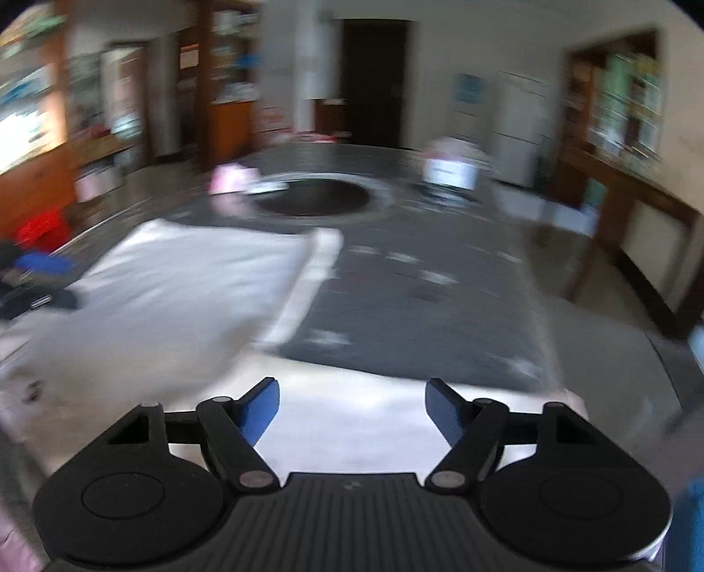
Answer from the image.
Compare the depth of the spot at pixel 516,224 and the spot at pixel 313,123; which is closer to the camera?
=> spot at pixel 516,224
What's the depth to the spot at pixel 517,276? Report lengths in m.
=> 0.35
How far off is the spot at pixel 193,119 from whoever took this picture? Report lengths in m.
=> 2.85
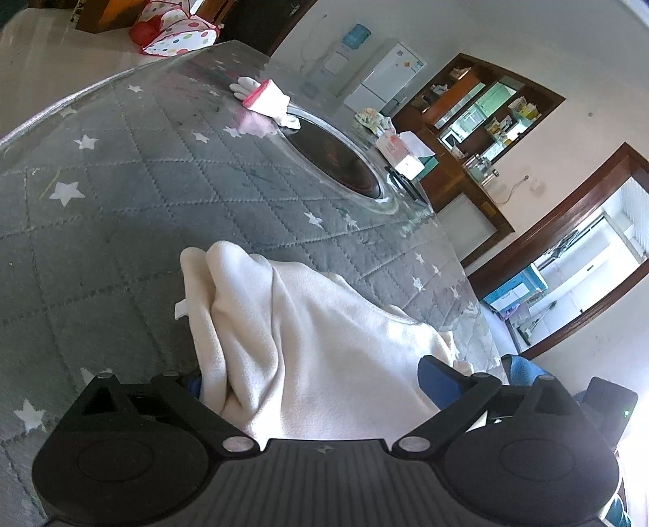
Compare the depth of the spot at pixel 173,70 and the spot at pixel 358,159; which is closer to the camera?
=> spot at pixel 173,70
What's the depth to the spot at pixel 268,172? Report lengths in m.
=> 0.31
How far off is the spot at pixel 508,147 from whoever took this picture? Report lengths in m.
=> 2.22
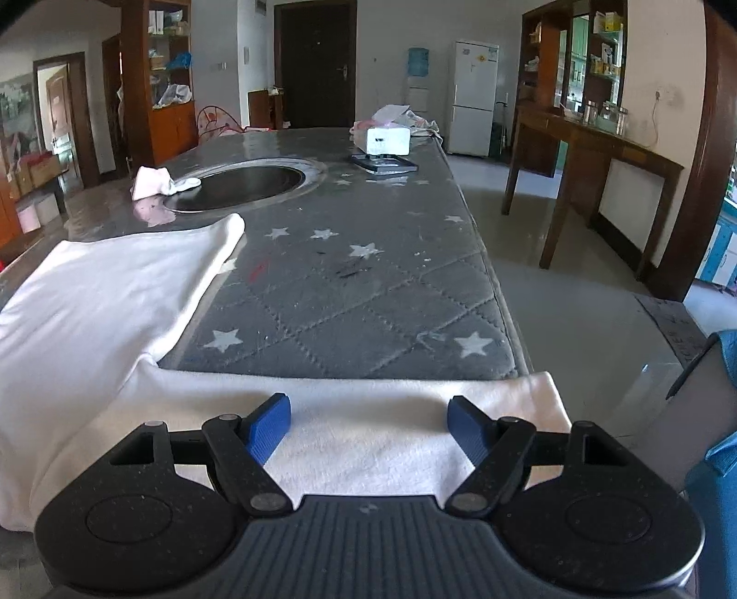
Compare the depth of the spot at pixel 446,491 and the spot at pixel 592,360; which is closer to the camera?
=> spot at pixel 446,491
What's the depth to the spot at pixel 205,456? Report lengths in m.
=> 0.08
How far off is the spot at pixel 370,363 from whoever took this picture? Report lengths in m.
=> 0.20
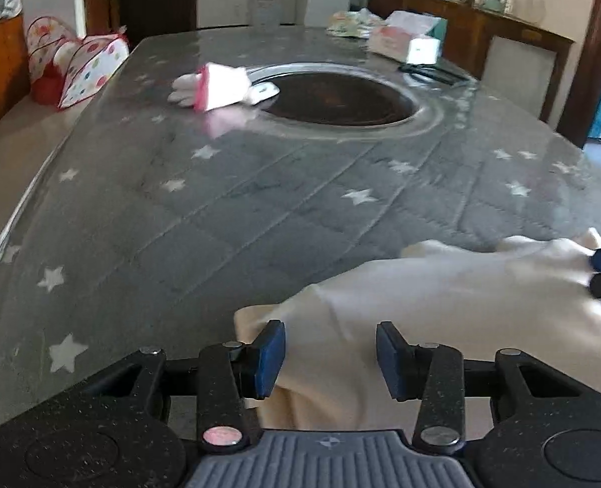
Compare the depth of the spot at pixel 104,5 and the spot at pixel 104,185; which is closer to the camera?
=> spot at pixel 104,185
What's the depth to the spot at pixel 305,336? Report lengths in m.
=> 0.16
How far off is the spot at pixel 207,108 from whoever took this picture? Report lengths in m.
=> 0.40
